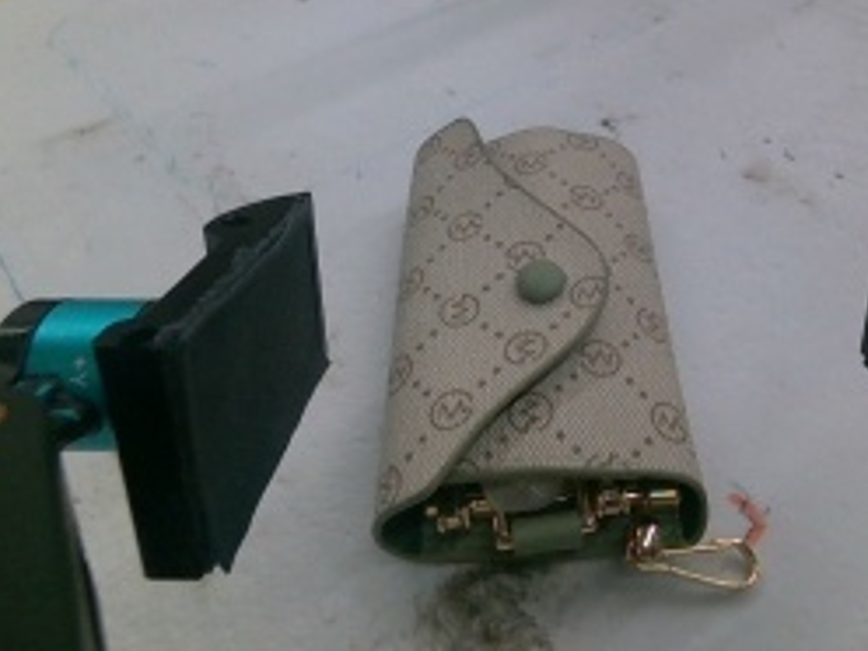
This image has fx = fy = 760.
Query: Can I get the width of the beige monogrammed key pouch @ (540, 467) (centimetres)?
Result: 5.7 cm or so.
